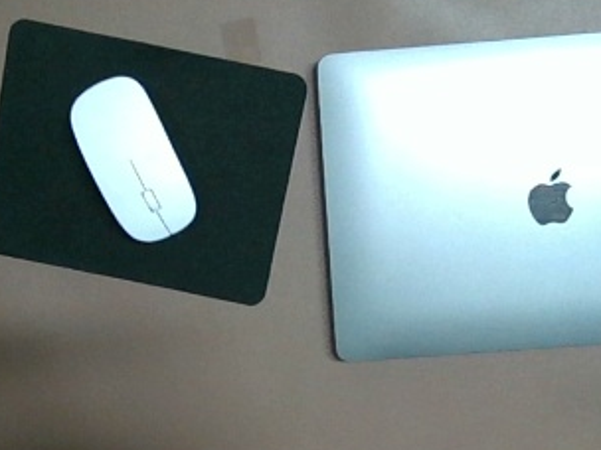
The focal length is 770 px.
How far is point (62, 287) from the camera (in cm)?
54.9
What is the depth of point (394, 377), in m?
0.553
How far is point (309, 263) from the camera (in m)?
0.540
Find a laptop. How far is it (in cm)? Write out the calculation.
Position in the image: (532, 190)
Edges: (543, 39), (565, 344)
Apparent size = √((565 − 543)² + (344 − 39)²) = 306 px
Real size ≈ 20.7 cm
Distance = focal length × real size / apparent size = 770 × 20.7 / 306 = 52.1 cm
